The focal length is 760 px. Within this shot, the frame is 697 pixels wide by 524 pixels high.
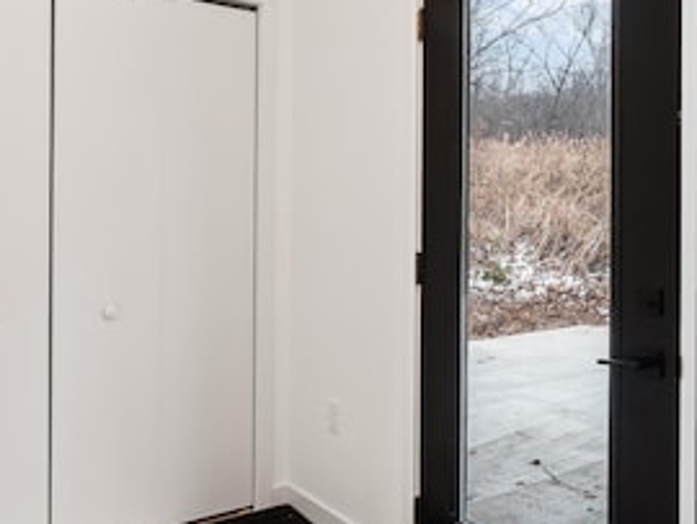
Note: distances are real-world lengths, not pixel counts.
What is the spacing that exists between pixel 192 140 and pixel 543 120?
1463 mm

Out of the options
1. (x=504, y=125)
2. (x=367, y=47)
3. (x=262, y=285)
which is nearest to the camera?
(x=504, y=125)

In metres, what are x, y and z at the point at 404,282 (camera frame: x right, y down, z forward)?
(0.20, 0.06, 2.53)

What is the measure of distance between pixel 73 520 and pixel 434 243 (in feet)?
5.34

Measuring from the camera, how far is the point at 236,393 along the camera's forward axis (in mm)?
3156

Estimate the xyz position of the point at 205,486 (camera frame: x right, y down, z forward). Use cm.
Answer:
(-54, 87, 310)

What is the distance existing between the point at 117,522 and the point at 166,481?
0.21 metres

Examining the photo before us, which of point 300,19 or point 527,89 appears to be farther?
point 300,19

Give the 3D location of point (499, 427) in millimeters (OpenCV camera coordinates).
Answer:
(461, 487, 2264)

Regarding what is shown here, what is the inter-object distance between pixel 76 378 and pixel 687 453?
2.05 meters

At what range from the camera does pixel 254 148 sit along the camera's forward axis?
3.12 m

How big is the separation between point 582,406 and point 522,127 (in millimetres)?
792

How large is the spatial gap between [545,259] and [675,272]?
1.42 ft

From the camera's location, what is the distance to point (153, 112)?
9.42 feet

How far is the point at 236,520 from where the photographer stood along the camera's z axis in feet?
10.3

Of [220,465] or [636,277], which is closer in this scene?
[636,277]

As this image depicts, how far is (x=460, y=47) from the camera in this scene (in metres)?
2.29

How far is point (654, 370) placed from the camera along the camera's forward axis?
69.1 inches

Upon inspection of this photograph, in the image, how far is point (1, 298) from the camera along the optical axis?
265 centimetres

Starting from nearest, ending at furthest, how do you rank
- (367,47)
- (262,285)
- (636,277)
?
(636,277) < (367,47) < (262,285)

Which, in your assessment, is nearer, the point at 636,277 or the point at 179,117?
the point at 636,277

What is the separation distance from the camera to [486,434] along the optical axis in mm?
2308

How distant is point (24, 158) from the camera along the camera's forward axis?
2.64 m
